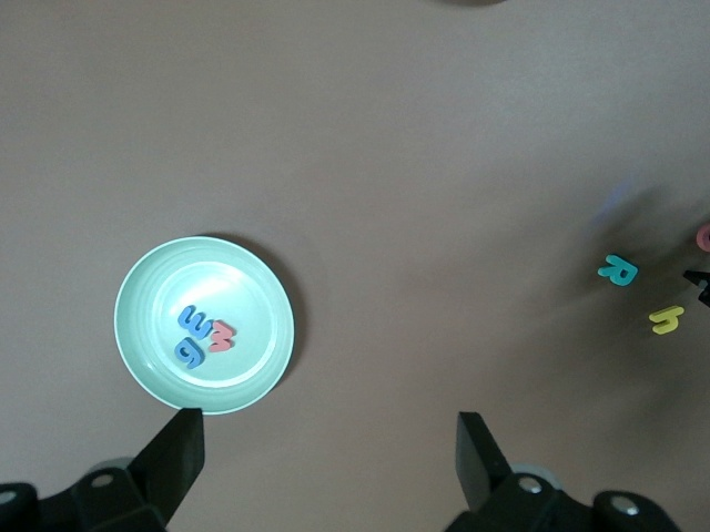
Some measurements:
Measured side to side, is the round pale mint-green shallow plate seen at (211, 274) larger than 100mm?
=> Yes
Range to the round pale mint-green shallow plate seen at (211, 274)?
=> Roughly 47.6cm.
